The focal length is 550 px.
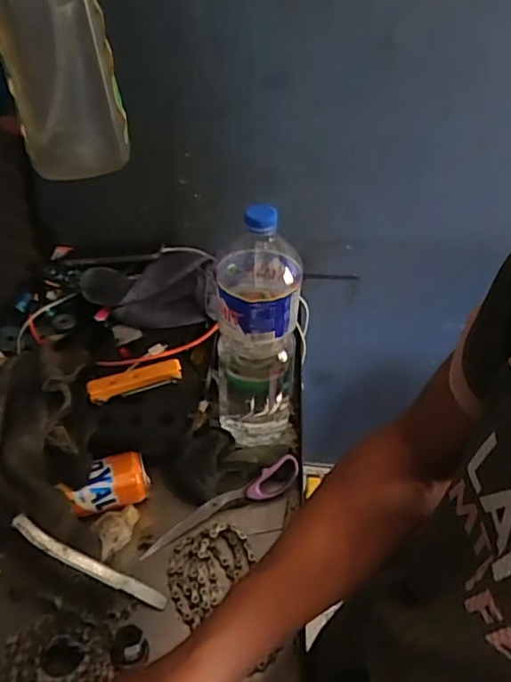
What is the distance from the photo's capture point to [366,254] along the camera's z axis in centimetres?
89.6

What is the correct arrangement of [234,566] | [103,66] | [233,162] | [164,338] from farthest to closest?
[233,162]
[164,338]
[234,566]
[103,66]

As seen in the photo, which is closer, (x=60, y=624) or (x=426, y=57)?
(x=60, y=624)

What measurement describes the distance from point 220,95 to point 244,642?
61.3cm

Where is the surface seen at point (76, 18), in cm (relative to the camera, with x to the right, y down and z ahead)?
(-8.7, -15.7, 26.5)

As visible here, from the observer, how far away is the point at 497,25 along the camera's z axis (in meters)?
0.731

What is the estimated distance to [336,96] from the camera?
744mm

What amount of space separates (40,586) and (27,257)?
475 mm

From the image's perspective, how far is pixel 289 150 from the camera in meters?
0.793

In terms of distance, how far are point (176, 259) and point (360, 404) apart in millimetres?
508

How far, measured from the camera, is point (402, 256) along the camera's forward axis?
2.944 feet

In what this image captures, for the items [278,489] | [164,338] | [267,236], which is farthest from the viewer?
[164,338]

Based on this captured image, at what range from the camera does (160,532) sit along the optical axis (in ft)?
1.978

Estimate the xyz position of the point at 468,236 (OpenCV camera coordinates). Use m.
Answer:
(0.345, -0.169, 0.883)

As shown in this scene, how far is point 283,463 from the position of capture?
64.3 cm

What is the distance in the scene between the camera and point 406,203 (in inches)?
33.53

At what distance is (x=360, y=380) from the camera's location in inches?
42.36

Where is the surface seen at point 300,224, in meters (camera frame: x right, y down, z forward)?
(0.070, -0.181, 0.848)

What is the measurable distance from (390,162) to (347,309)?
259 mm

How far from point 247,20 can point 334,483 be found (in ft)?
1.668

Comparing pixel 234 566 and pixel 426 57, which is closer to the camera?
pixel 234 566

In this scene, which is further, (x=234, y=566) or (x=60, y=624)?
(x=234, y=566)

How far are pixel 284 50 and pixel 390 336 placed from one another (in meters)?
0.519
